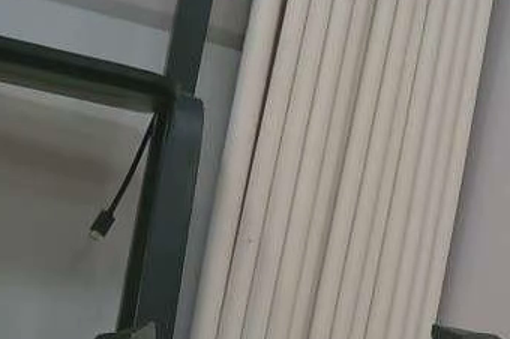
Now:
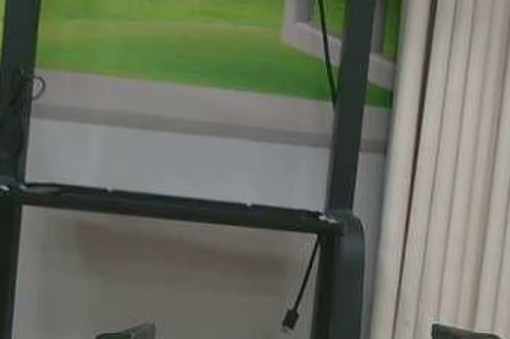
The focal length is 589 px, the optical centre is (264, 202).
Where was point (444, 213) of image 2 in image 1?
[303, 112]
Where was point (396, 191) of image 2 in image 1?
[250, 80]
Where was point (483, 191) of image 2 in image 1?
[349, 92]
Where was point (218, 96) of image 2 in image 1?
out of view
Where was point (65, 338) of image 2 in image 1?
out of view
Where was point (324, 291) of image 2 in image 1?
[150, 192]
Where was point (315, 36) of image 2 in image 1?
out of view
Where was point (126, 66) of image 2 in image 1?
out of view
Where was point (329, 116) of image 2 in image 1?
out of view
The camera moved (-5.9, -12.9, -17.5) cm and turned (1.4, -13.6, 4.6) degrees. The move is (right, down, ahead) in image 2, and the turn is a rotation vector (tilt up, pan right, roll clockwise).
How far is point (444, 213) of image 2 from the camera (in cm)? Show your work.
Same point in image 1: (303, 112)
Lens distortion: small
Without the rotation = (303, 112) rotated by (-1.4, 13.6, -4.6) degrees = (441, 114)
Parallax in y = 114 - 213 = -99 px
Pixels from centre = 114 - 202 = -88 px
Depth = (focal length * move down - pixels from centre * move ahead) / parallax = (589 * (-12.9) - (-88) * (-17.5)) / (-99) = (-7598.1 - 1540) / (-99) = -9138.1 / (-99) = 92.3 cm
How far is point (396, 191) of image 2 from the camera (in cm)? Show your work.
Same point in image 1: (250, 80)
Lens distortion: small
Without the rotation = (250, 80) rotated by (-1.4, 13.6, -4.6) degrees = (382, 88)
Parallax in y = 88 - 191 = -103 px
Pixels from centre = 88 - 202 = -114 px
Depth = (focal length * move down - pixels from centre * move ahead) / parallax = (589 * (-12.9) - (-114) * (-17.5)) / (-103) = (-7598.1 - 1995) / (-103) = -9593.1 / (-103) = 93.1 cm
